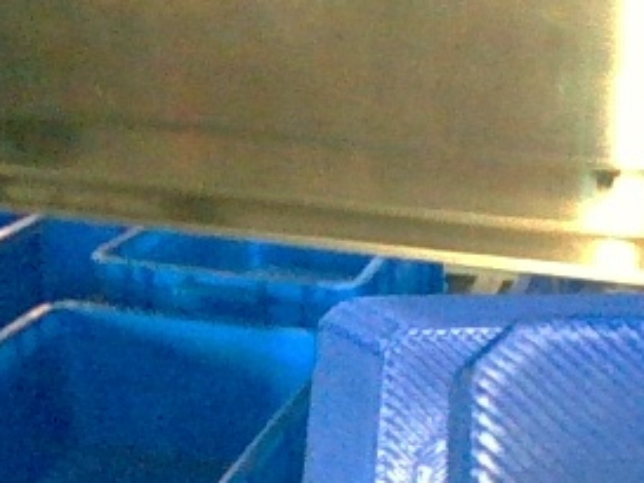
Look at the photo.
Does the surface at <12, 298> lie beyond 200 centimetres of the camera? No.
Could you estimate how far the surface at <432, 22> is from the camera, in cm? 25 centimetres.
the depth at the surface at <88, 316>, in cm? 99 centimetres.
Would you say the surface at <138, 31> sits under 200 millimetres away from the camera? No.
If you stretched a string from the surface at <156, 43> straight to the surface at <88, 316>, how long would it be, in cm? 75 centimetres.
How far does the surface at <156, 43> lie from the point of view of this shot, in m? 0.28 metres.
